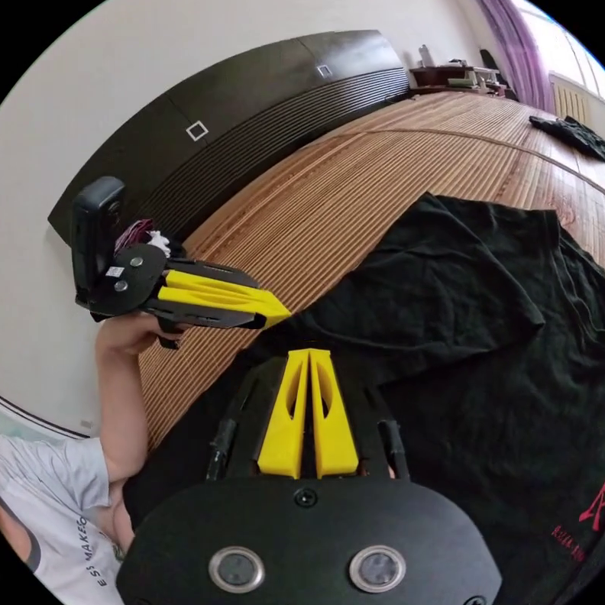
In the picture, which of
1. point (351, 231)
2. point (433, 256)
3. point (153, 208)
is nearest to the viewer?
point (433, 256)

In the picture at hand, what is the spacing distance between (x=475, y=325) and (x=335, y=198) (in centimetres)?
51.0

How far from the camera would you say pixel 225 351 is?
0.45 m

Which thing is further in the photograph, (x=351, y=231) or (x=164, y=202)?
(x=164, y=202)

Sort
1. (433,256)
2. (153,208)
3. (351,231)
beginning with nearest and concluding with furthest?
1. (433,256)
2. (351,231)
3. (153,208)

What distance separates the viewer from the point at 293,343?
0.36 metres

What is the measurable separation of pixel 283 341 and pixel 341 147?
0.95m

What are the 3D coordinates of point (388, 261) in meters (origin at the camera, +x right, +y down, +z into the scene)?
(0.154, -0.076, 0.368)

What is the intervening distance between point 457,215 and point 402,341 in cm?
30.0

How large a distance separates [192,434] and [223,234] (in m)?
0.75

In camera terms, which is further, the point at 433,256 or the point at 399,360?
the point at 433,256

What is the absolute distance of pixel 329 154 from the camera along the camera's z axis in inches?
33.50

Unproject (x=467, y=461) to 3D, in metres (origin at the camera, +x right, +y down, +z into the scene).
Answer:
(0.192, 0.175, 0.156)

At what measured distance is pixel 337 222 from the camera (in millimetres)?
530

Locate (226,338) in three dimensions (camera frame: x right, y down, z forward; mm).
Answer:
(-176, 79, 475)

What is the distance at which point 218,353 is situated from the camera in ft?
1.51

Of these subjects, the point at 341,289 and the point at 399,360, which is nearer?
the point at 399,360

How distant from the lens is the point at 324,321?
36.0cm

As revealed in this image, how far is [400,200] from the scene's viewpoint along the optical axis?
1.539 feet

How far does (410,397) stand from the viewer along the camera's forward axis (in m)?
0.23

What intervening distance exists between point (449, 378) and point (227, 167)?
5.388 feet

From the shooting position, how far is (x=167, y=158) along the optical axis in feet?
3.53

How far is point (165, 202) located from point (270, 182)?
802 millimetres
